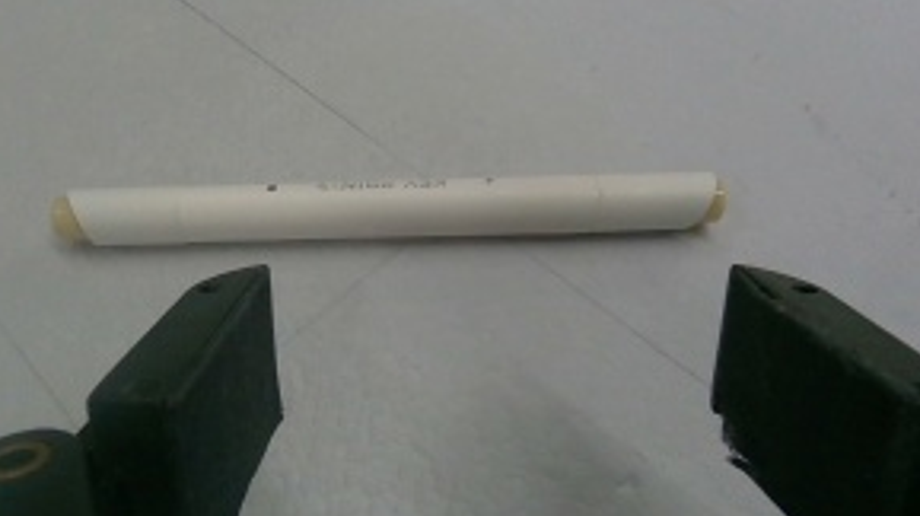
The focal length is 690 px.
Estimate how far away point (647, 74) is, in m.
0.191
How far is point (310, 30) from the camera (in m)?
0.203
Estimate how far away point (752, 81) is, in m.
0.189
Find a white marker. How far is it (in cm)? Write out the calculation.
Location: (657, 202)
Endpoints: (52, 217), (724, 201)
Apparent span = √((724 - 52)² + (217 - 201)²) = 672 px
Physical span ≈ 15.0 cm
Distance = focal length × physical span / apparent span = 690 × 15.0 / 672 = 15.4 cm
